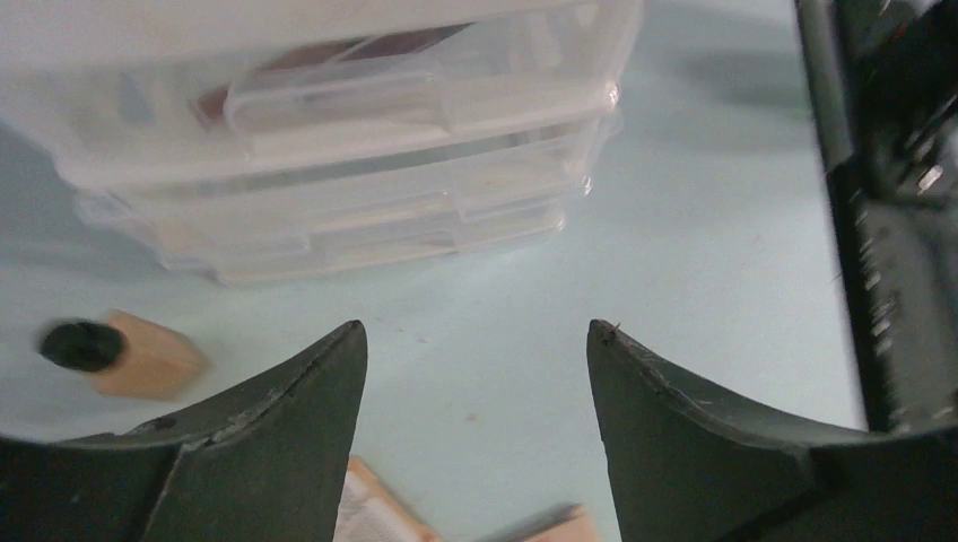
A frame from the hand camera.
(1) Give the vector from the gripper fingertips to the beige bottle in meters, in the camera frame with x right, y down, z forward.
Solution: [-0.169, 0.027, 0.092]
